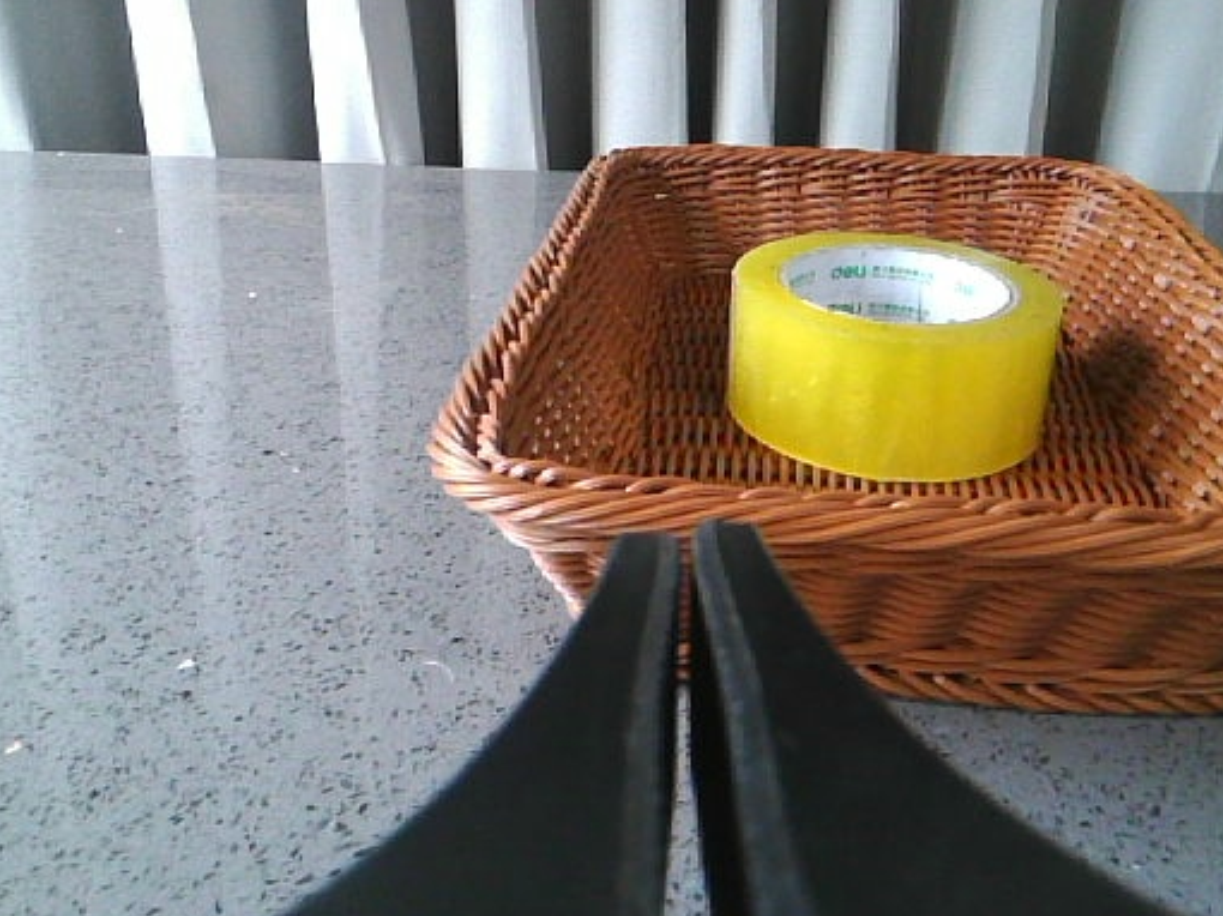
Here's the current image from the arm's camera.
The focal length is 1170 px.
Before the grasp: does the tape at [893, 356] fit within a 240 mm grip aperture? Reply YES or NO.
YES
